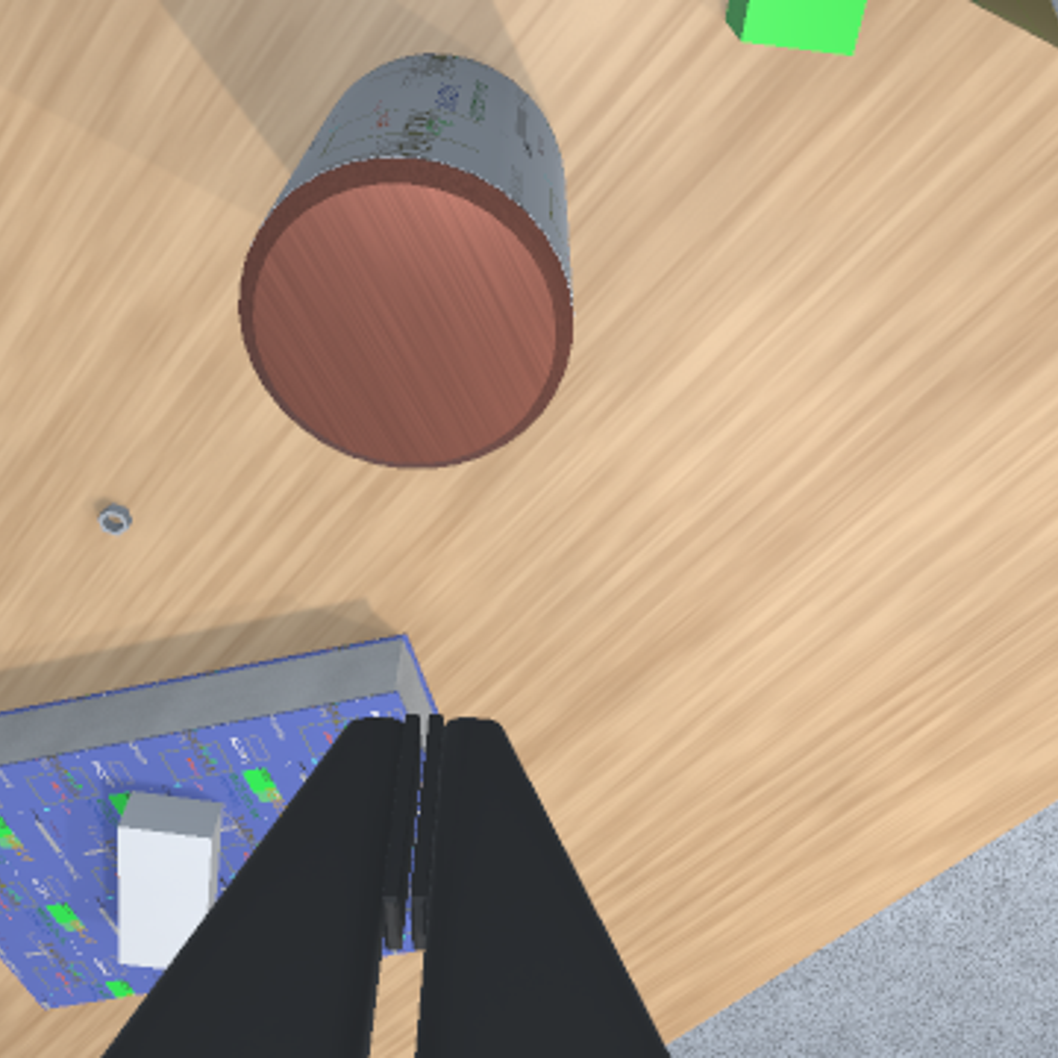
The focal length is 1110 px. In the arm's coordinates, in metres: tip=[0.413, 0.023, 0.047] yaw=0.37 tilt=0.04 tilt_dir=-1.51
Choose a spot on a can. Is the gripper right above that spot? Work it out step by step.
Can: at (415, 268)
Going straight down, the gripper lands at: (476, 302)
Gap right in the image ≈ -0.013 m
Gap up in the image ≈ 0.008 m
Image right, in the arm's axes = (cos(yaw), sin(yaw)) = (cos(0.37), sin(0.37)) = (0.932, 0.362)
Image up, in the arm's axes = (-sin(yaw), cos(yaw)) = (-0.362, 0.932)
Move = gap right × image right + gap up × image up = -0.013 × (0.932, 0.362) + 0.008 × (-0.362, 0.932) = (-0.015, 0.003) m
New position = tip + move = (0.413, 0.023) + (-0.015, 0.003) = (0.398, 0.026) m
Distance to move = √((-0.015)² + 0.003²) = 0.015 m
Lined up (within 0.02 m)? 0.015 < 0.02, so yes
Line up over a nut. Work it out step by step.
Nut: at (116, 527)
Going straight down, the gripper lands at: (476, 302)
Gap right in the image ≈ -0.136 m
Gap up in the image ≈ -0.134 m
Image right, in the arm's axes = (cos(yaw), sin(yaw)) = (cos(0.37), sin(0.37)) = (0.932, 0.362)
Image up, in the arm's axes = (-sin(yaw), cos(yaw)) = (-0.362, 0.932)
Move = gap right × image right + gap up × image up = -0.136 × (0.932, 0.362) + (-0.134) × (-0.362, 0.932) = (-0.078, -0.174) m
New position = tip + move = (0.413, 0.023) + (-0.078, -0.174) = (0.335, -0.151) m
Distance to move = √((-0.078)² + (-0.174)²) = 0.191 m
Lined up before the move (within 0.02 m)? 0.191 ≥ 0.02, so no
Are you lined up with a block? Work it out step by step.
Block: at (166, 874)
Going straight down, the gripper lands at: (476, 302)
Gap right in the image ≈ -0.126 m
Gap up in the image ≈ -0.264 m
Image right, in the arm's axes = (cos(yaw), sin(yaw)) = (cos(0.37), sin(0.37)) = (0.932, 0.362)
Image up, in the arm's axes = (-sin(yaw), cos(yaw)) = (-0.362, 0.932)
Move = gap right × image right + gap up × image up = -0.126 × (0.932, 0.362) + (-0.264) × (-0.362, 0.932) = (-0.022, -0.292) m
New position = tip + move = (0.413, 0.023) + (-0.022, -0.292) = (0.391, -0.269) m
Distance to move = √((-0.022)² + (-0.292)²) = 0.293 m
Lined up (within 0.02 m)? 0.293 ≥ 0.02, so no
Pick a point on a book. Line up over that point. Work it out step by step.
Book: at (77, 771)
Going straight down, the gripper lands at: (476, 302)
Gap right in the image ≈ -0.158 m
Gap up in the image ≈ -0.226 m
Image right, in the arm's axes = (cos(yaw), sin(yaw)) = (cos(0.37), sin(0.37)) = (0.932, 0.362)
Image up, in the arm's axes = (-sin(yaw), cos(yaw)) = (-0.362, 0.932)
Move = gap right × image right + gap up × image up = -0.158 × (0.932, 0.362) + (-0.226) × (-0.362, 0.932) = (-0.065, -0.268) m
New position = tip + move = (0.413, 0.023) + (-0.065, -0.268) = (0.348, -0.245) m
Distance to move = √((-0.065)² + (-0.268)²) = 0.276 m
Lined up before the move (within 0.02 m)? 0.276 ≥ 0.02, so no
